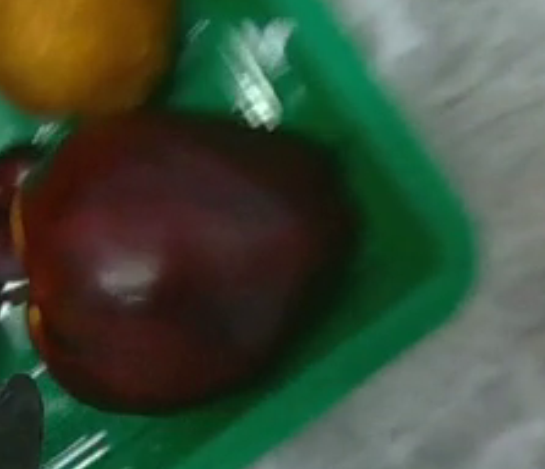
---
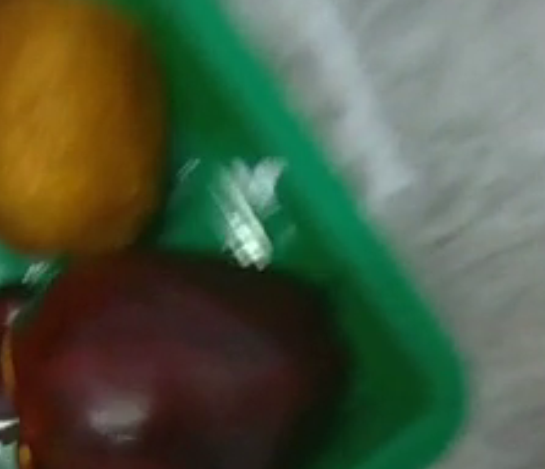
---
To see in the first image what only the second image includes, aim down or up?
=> up
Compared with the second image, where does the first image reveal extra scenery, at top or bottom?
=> bottom
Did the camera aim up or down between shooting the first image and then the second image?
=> up
